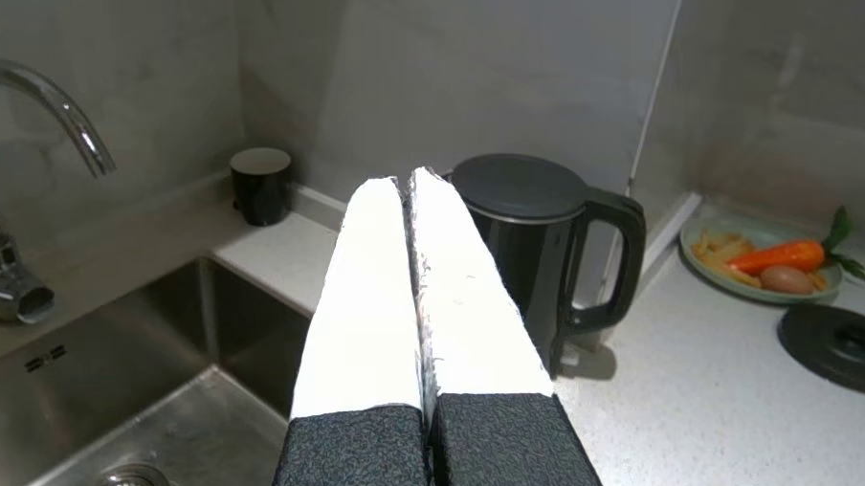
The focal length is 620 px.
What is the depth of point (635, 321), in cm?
76.4
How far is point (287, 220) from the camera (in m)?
0.971
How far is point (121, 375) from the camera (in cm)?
86.2
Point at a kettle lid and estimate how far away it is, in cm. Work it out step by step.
Pixel: (513, 186)
Edge pixels: (451, 174), (585, 199)
Span in pixels = √((585 − 451)² + (199 − 174)²) = 136 px
Physical span ≈ 12.6 cm
Depth = focal length × physical span ÷ span in pixels = 620 × 12.6 ÷ 136 = 57.4 cm
